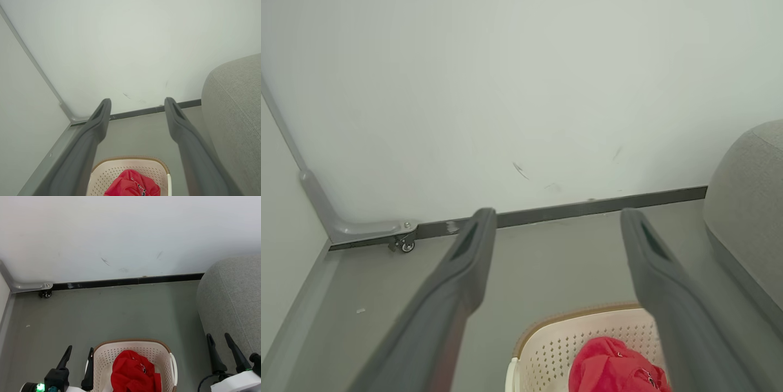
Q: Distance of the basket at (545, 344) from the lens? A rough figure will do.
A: Maybe 20in.
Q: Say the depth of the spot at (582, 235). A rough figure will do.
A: I'd estimate 34in.
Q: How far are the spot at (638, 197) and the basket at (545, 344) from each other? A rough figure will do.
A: Just about 23in.
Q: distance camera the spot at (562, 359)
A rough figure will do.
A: Around 21in.
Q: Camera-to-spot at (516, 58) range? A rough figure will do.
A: It's 27in away.
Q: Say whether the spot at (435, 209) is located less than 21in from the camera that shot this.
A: Nope.
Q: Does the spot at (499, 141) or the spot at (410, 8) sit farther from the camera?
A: The more distant is the spot at (499, 141).
